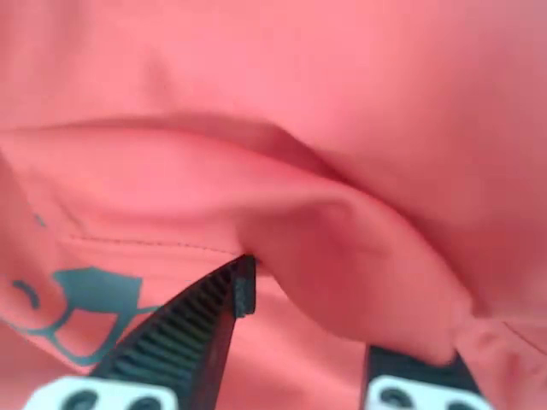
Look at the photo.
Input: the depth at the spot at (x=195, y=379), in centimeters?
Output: 8.2 cm.
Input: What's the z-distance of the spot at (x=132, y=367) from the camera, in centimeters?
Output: 8.3 cm.
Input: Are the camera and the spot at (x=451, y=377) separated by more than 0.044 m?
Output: Yes.
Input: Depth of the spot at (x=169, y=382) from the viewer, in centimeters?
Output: 8.2 cm.
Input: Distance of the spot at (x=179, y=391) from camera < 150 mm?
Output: Yes.
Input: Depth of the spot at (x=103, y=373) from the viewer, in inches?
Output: 3.2 in.
